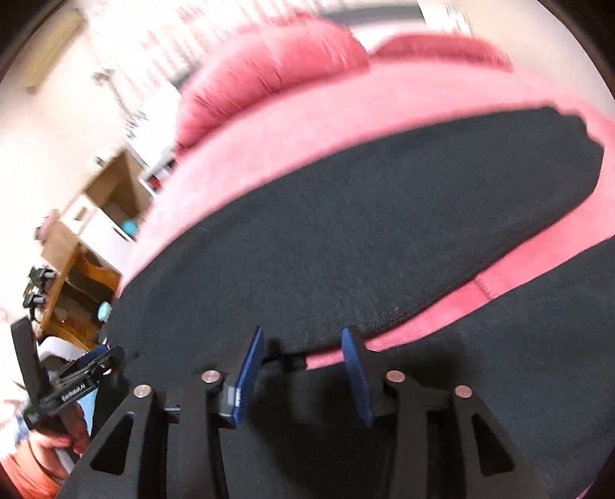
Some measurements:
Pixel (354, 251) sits 7 in from the camera.
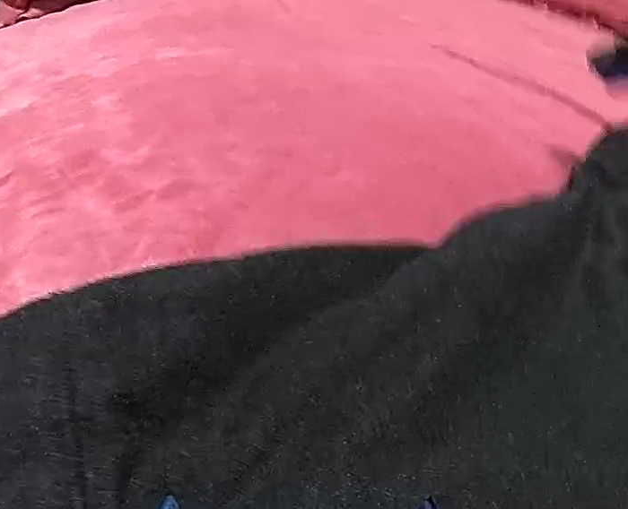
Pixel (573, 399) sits 6 in from the camera.
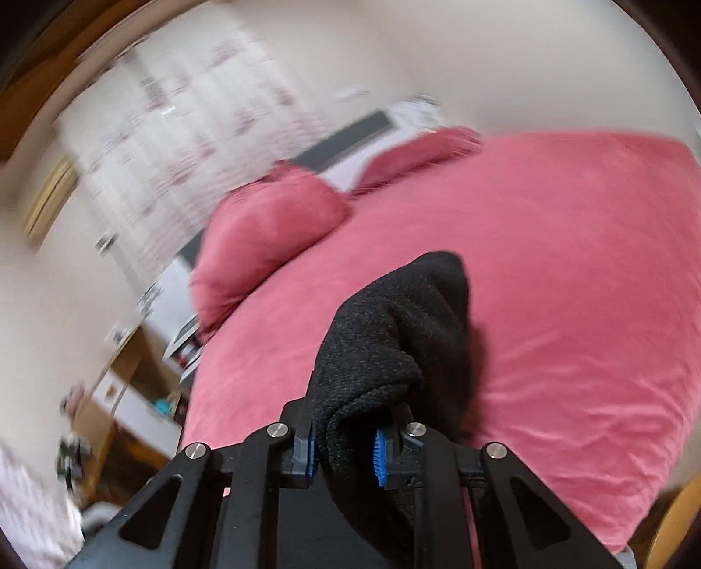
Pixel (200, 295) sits 42 in from the camera.
